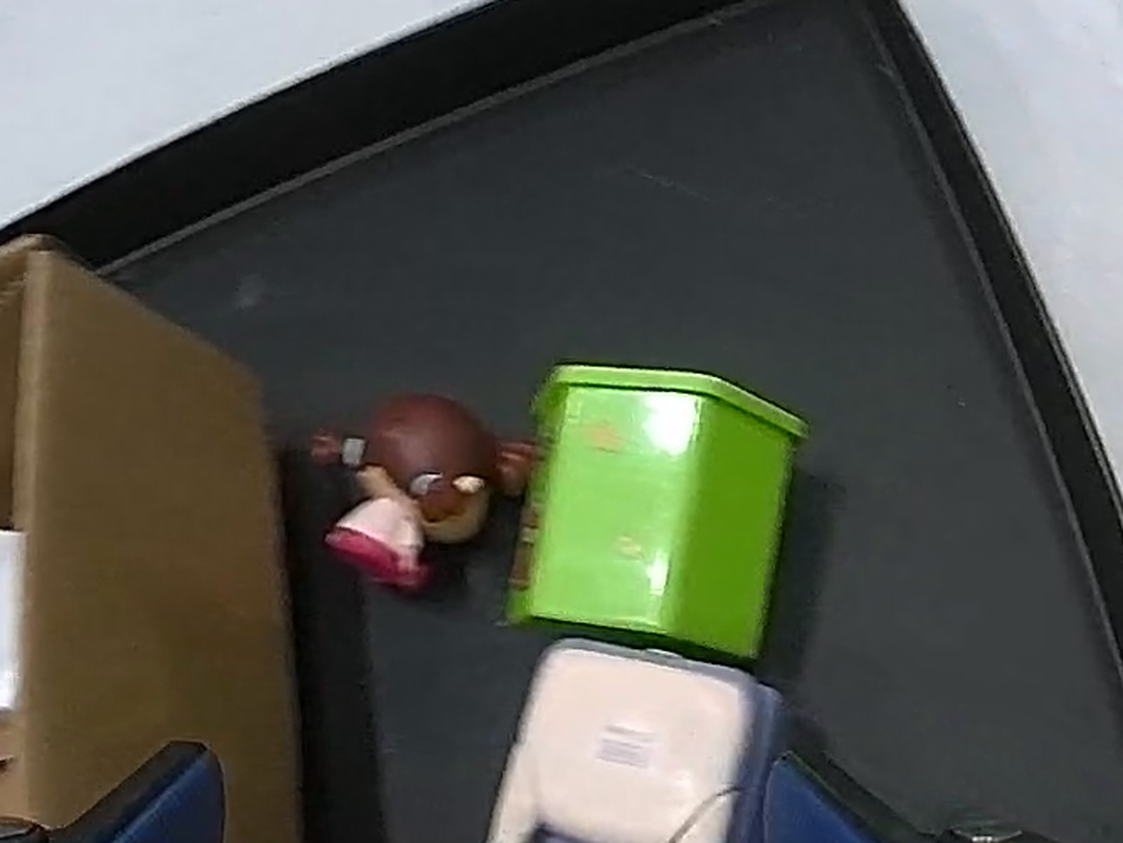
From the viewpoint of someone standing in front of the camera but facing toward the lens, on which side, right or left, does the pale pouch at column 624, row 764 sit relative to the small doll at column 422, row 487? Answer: left
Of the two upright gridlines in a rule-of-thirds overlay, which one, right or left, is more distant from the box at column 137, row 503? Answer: right
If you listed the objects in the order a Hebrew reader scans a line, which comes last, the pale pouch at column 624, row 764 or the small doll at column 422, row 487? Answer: the small doll
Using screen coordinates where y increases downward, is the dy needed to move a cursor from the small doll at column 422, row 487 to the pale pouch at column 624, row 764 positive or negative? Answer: positive
